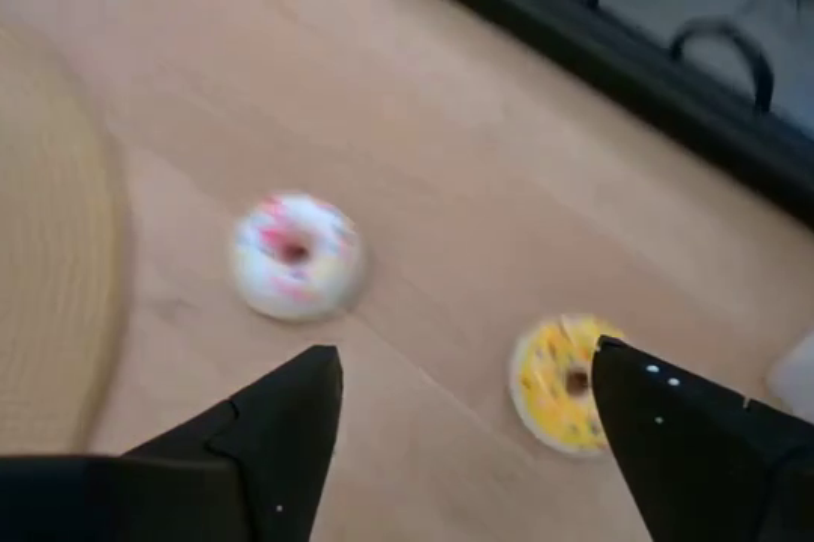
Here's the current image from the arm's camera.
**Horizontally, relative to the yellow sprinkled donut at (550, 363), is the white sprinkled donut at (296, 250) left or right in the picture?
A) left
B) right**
A) left

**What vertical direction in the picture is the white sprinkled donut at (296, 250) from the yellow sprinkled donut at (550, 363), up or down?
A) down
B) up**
B) up

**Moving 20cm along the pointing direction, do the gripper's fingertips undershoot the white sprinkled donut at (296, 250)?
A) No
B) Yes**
A) No

